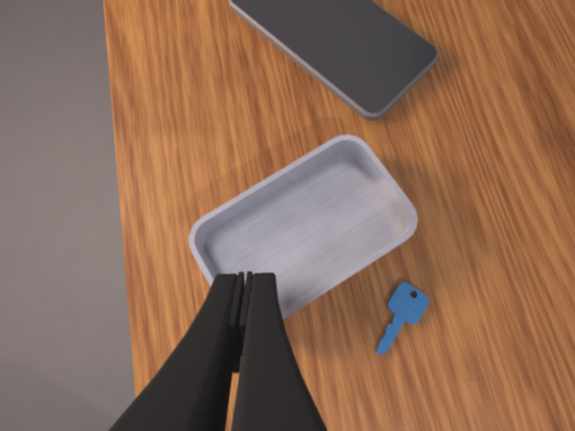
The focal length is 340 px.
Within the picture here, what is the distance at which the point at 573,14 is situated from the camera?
241 millimetres

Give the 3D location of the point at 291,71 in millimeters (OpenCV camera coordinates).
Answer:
(3, -103, 242)

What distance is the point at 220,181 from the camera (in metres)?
0.23

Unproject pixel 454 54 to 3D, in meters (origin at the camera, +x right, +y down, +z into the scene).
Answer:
(0.117, -0.113, 0.238)

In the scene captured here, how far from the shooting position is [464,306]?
0.650 feet

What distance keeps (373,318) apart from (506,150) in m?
0.14

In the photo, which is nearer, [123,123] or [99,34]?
[123,123]

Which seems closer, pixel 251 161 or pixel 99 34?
pixel 251 161

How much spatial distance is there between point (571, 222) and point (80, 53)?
4.200 feet

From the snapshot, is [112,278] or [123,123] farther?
[112,278]

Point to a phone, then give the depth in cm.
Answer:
(345,48), 23.5 cm

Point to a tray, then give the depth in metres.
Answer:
(308, 223), 0.212 metres

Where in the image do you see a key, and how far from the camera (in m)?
(402,312), 0.196 m

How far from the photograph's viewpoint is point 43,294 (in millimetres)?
879

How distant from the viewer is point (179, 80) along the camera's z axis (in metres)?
0.24

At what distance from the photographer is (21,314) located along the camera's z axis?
0.87m

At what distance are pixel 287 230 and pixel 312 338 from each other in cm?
6.5

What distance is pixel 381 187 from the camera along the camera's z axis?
8.25 inches

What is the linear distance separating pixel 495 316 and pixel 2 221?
116.7cm

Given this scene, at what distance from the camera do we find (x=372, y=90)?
22.6 cm
